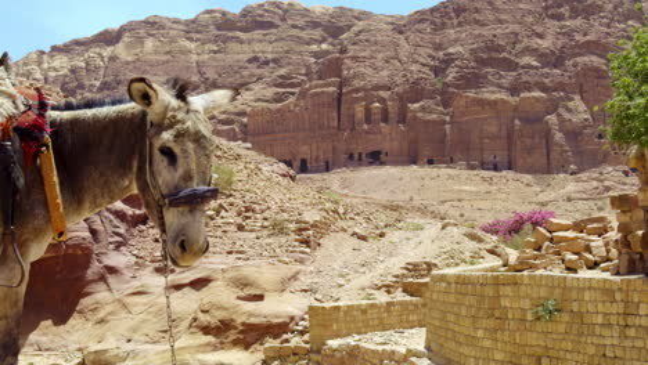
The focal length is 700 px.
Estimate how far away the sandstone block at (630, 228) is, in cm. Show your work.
Opposite edges: (617, 229), (643, 227)
Actual size ~ 33.1 cm
Size in pixels = sqrt((643 - 617)**2 + (229 - 227)**2) = 26 px
Distance = focal length * actual size / size in pixels = 700 * 33.1 / 26 = 891.2 cm
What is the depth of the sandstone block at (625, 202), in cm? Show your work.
Opposite edges: (609, 203), (638, 201)
Actual size ~ 36.7 cm
Size in pixels = sqrt((638 - 609)**2 + (203 - 201)**2) = 29 px
Distance = focal length * actual size / size in pixels = 700 * 36.7 / 29 = 885.9 cm
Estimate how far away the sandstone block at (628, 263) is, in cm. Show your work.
Opposite edges: (626, 252), (626, 274)
Actual size ~ 27.7 cm
Size in pixels = 274 - 252 = 22 px
Distance = focal length * actual size / size in pixels = 700 * 27.7 / 22 = 881.4 cm
